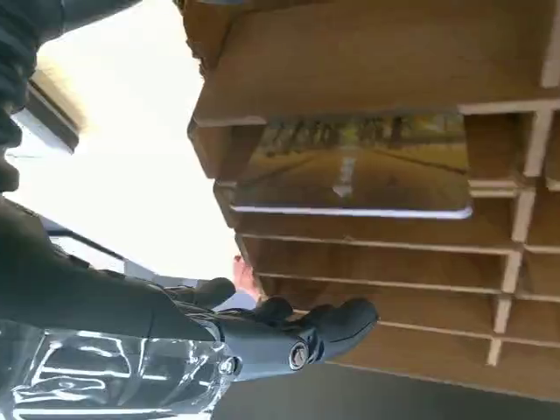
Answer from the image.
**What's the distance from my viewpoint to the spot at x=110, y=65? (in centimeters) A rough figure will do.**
That's 23 cm.

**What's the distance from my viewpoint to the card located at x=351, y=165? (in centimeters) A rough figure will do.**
That's 9 cm.

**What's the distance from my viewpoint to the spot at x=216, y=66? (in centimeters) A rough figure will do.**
That's 13 cm.

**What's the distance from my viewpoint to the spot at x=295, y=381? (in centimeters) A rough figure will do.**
That's 28 cm.

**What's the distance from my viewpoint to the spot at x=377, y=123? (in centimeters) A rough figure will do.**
That's 10 cm.

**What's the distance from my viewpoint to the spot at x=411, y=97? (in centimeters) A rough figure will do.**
That's 10 cm.

